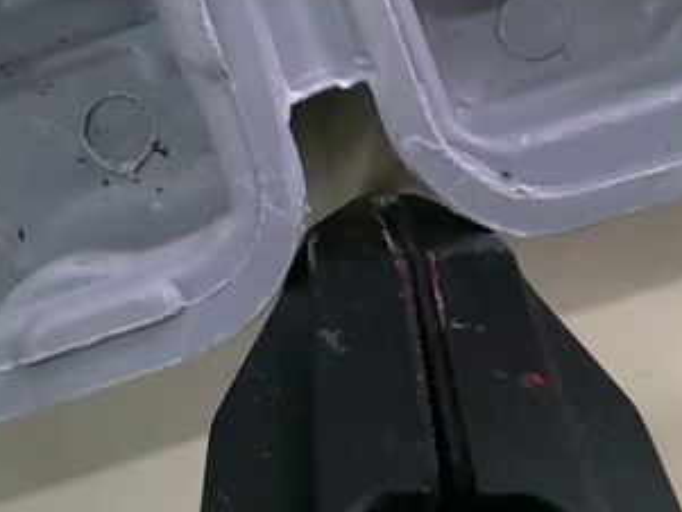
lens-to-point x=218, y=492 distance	2.4 inches.
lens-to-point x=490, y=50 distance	3.6 inches.
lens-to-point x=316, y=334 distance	2.9 inches.
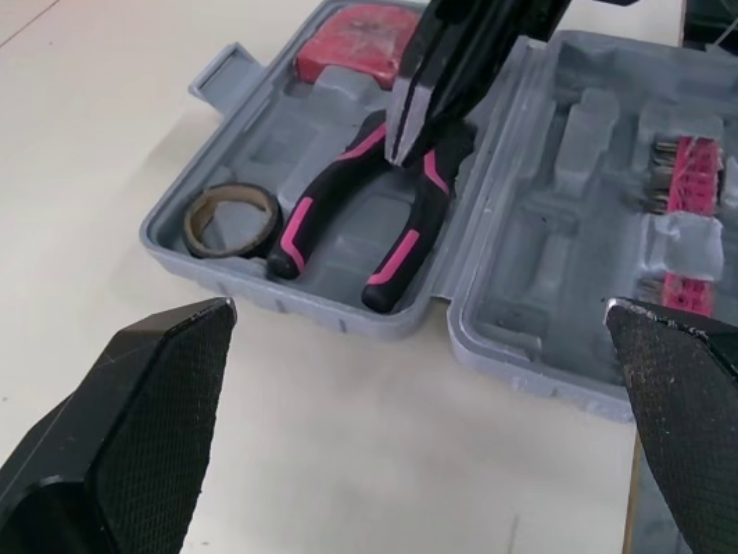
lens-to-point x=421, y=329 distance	8.1 inches.
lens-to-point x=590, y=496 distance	6.7 inches.
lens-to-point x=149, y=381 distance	2.6 inches.
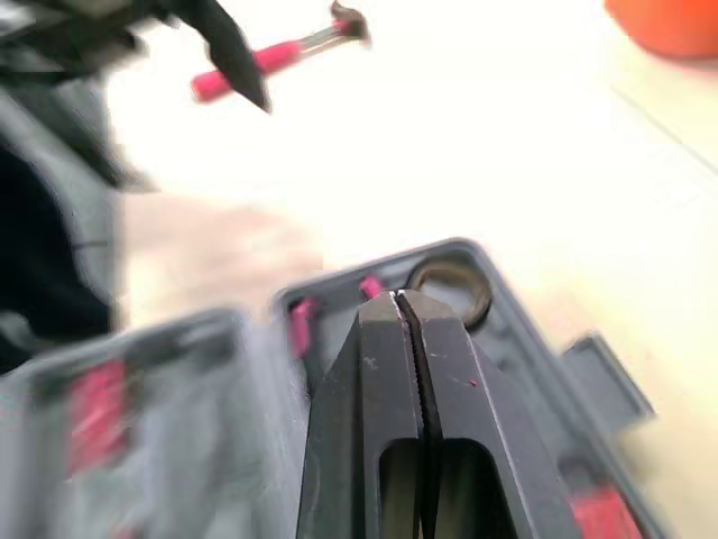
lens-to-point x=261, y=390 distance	7.7 inches.
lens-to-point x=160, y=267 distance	10.3 inches.
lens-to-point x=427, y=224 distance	10.6 inches.
